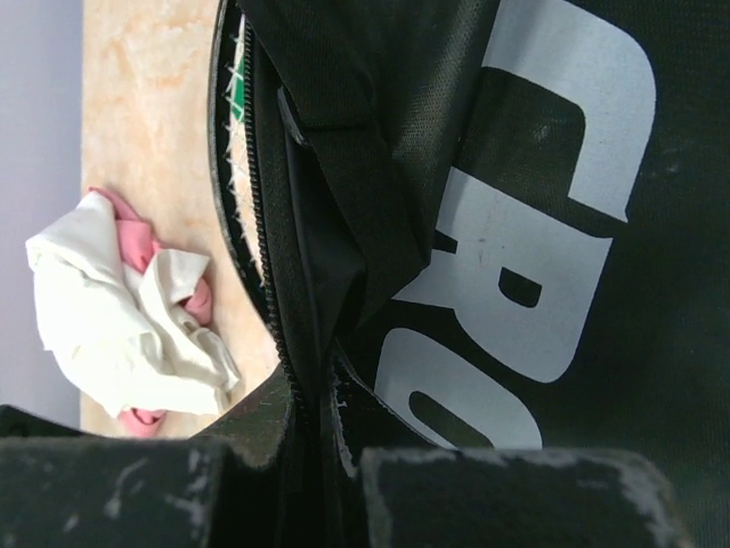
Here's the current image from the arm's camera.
Please report the distance between the lens and the spot at pixel x=203, y=118.
1: 41.7 centimeters
2: 26.3 centimeters

1

What's the z-distance of the spot at pixel x=202, y=119 from the camera?
1: 19.7 centimeters
2: 9.3 centimeters
3: 88.6 centimeters
4: 41.8 centimeters

4

What is the distance between the camera and the spot at pixel x=27, y=56?
1: 135.3 centimeters
2: 54.3 centimeters
3: 85.7 centimeters

2

what depth is the spot at pixel x=254, y=327 at
1: 164.3 centimeters
2: 63.6 centimeters
3: 102.2 centimeters
4: 39.6 centimeters

4

Distance of the spot at pixel x=195, y=402 from the lens?
1: 41.4 centimeters
2: 21.5 centimeters
3: 79.9 centimeters

1

I'm wondering how far the spot at pixel x=78, y=198 is from the spot at pixel x=100, y=222.
1: 39.9 centimeters
2: 19.6 centimeters

2

Quick one: the spot at pixel x=100, y=222 or the spot at pixel x=78, y=198, which is farther out from the camera?
1: the spot at pixel x=78, y=198
2: the spot at pixel x=100, y=222

1

